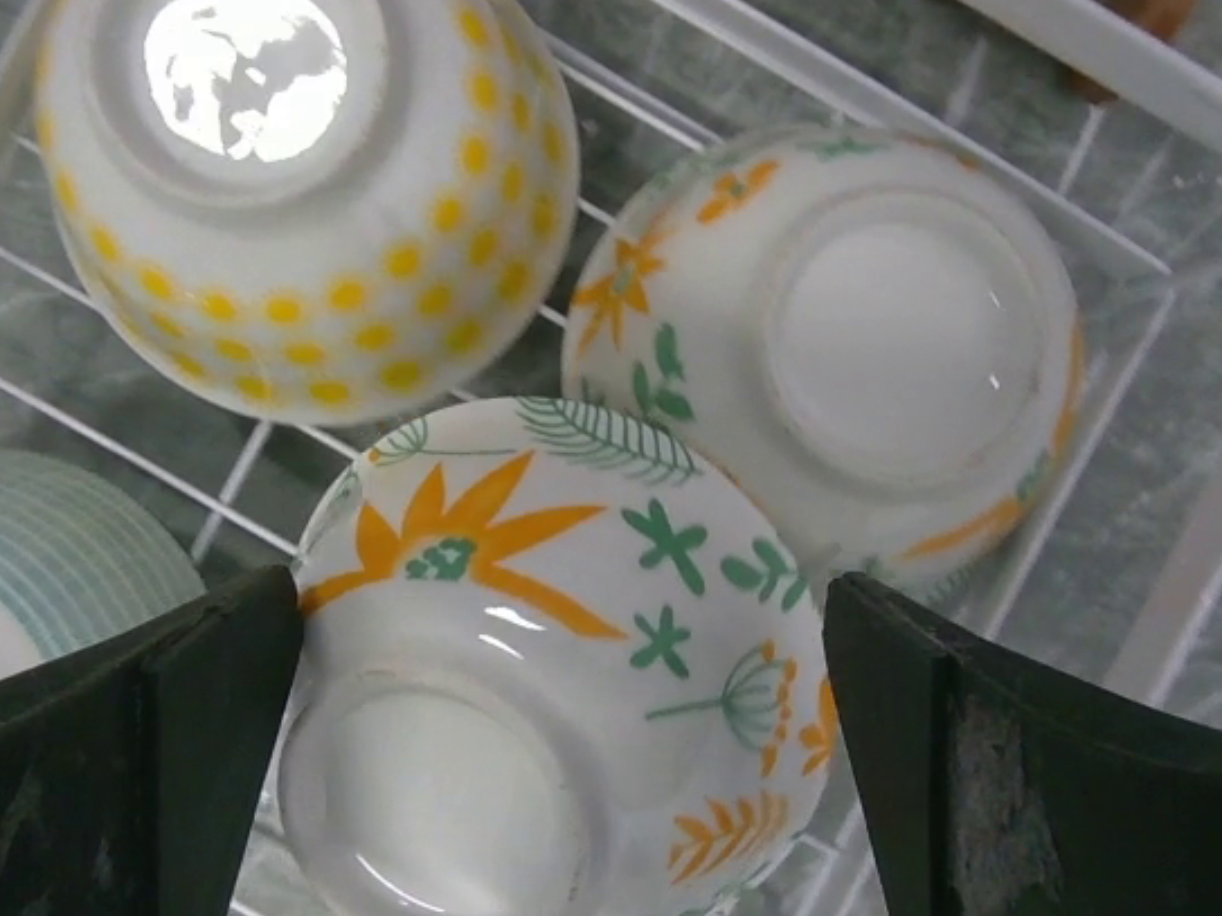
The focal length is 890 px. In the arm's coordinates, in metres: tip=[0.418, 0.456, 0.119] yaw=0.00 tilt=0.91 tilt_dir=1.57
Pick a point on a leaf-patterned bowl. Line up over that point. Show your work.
Leaf-patterned bowl: at (831, 307)
Where the gripper would land: (577, 581)
Offset right in the picture: about 0.046 m
Offset up in the picture: about 0.049 m
Picture right, in the arm's axes = (cos(yaw), sin(yaw)) = (cos(0.00), sin(0.00)) = (1.000, 0.000)
Picture up, in the arm's axes = (-sin(yaw), cos(yaw)) = (0.000, 1.000)
Move = offset right * picture right + offset up * picture up = 0.046 * (1.000, 0.000) + 0.049 * (0.000, 1.000) = (0.046, 0.049) m
Goal = tip + move = (0.418, 0.456) + (0.046, 0.049) = (0.464, 0.505) m
Length of the move = sqrt(0.046^2 + 0.049^2) = 0.067 m
Lined up to begin with (within 0.02 m)? 0.067 >= 0.02, so no
